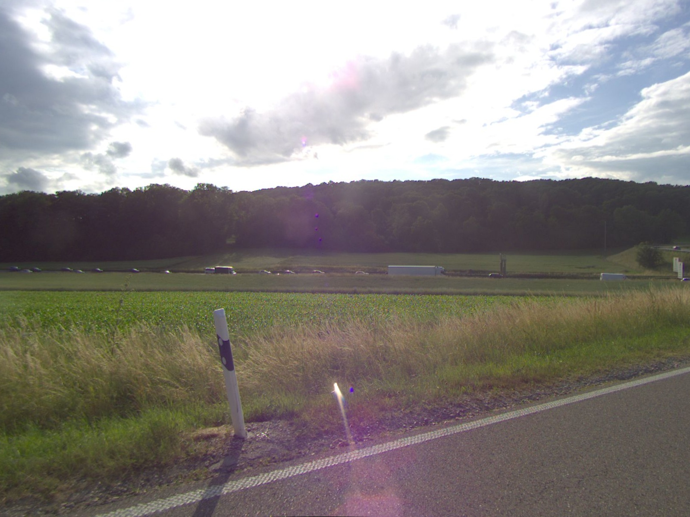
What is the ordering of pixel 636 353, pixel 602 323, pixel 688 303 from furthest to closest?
pixel 688 303 → pixel 602 323 → pixel 636 353

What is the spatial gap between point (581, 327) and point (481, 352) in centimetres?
332

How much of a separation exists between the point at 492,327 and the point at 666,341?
3241 mm

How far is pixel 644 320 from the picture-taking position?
1065 cm

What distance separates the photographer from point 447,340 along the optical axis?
26.0 ft

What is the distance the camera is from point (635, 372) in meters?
6.12

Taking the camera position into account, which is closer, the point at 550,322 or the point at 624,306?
the point at 550,322

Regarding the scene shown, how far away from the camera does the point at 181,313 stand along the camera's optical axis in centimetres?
1903

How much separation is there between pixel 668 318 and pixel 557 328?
4736 mm

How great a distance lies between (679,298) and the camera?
13.8 meters

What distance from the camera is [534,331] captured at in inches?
323

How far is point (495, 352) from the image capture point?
7160mm

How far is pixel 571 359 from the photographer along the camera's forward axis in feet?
21.8

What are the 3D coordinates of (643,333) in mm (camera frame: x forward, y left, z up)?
(8910, -6026, -1469)

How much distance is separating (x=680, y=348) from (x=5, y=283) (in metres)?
86.7

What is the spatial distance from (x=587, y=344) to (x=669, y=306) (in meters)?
5.29

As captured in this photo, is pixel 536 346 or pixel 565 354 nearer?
pixel 565 354

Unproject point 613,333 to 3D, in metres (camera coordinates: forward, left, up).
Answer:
(8.55, -5.21, -1.41)

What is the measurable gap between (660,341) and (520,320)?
2.56m

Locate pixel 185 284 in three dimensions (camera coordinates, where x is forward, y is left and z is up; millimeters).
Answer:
(61831, 23651, -3705)

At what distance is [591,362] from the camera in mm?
6583

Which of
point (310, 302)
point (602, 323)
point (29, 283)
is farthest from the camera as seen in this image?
point (29, 283)

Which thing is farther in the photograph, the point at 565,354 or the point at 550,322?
the point at 550,322
